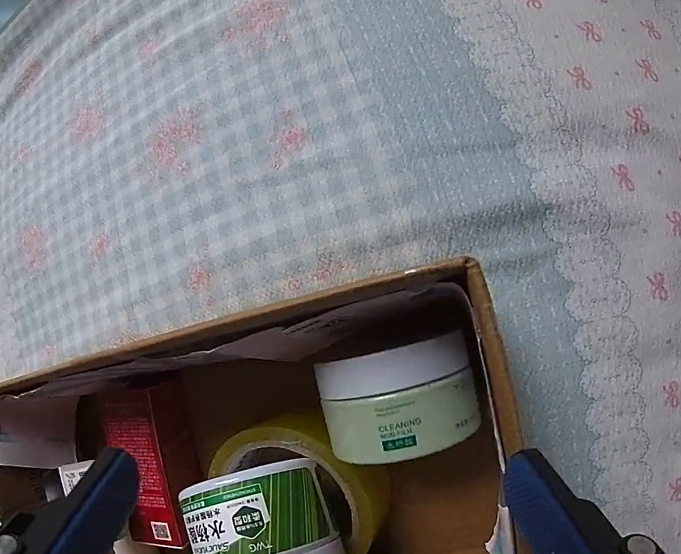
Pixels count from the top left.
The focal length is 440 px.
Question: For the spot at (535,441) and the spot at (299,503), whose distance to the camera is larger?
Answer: the spot at (535,441)

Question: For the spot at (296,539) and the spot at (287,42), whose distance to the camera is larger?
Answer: the spot at (287,42)

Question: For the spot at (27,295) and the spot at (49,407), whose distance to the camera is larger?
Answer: the spot at (27,295)

